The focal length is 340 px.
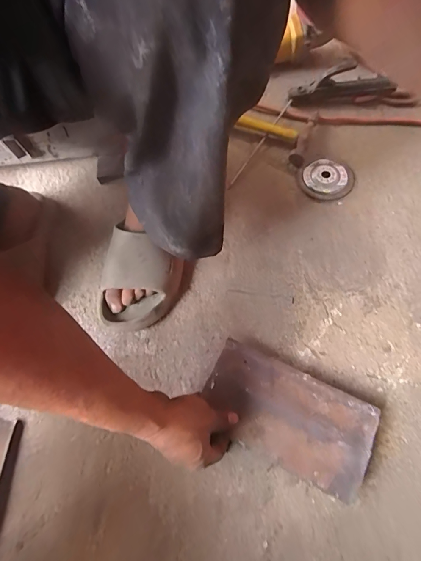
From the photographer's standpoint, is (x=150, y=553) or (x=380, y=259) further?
(x=380, y=259)

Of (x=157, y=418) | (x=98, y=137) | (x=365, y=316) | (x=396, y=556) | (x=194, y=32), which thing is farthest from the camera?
(x=98, y=137)

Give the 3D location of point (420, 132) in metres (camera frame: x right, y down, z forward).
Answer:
(0.379, -0.267, 0.602)

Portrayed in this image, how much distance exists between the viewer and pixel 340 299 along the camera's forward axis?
20.14 inches

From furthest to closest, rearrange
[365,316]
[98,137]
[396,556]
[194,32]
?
1. [98,137]
2. [365,316]
3. [396,556]
4. [194,32]

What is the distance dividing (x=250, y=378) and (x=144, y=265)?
0.714ft

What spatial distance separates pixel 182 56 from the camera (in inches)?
7.65

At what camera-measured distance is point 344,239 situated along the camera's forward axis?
1.782ft

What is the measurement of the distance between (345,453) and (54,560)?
374 mm

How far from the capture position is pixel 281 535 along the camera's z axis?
1.362 feet

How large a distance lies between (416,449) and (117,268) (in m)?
0.461

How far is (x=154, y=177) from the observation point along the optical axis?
385 mm

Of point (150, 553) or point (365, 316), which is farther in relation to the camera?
point (365, 316)

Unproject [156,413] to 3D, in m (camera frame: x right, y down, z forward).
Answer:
(-0.053, 0.130, 0.336)

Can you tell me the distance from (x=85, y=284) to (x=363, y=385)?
1.443 feet

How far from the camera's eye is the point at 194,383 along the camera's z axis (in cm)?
48.4

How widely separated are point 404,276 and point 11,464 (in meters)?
0.617

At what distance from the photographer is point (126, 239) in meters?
0.491

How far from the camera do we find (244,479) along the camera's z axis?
43.8 cm

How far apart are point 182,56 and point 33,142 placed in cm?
46.2

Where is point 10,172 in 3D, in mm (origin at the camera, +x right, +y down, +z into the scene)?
(-371, -201, 627)

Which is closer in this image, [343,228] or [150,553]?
[150,553]

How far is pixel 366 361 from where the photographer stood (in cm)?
47.7
